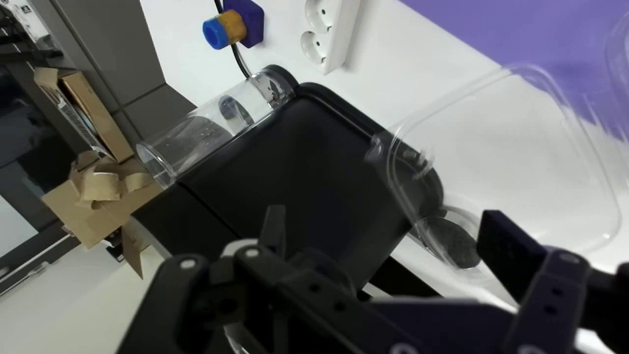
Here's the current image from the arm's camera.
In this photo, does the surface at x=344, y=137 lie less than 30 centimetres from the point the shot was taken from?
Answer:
no
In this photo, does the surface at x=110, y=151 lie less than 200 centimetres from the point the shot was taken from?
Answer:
yes
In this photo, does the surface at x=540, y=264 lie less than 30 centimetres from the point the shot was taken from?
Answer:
yes
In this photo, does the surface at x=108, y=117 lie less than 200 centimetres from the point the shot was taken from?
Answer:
yes
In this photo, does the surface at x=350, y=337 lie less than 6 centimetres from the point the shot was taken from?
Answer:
no
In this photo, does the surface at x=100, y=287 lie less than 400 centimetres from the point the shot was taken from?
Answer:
yes
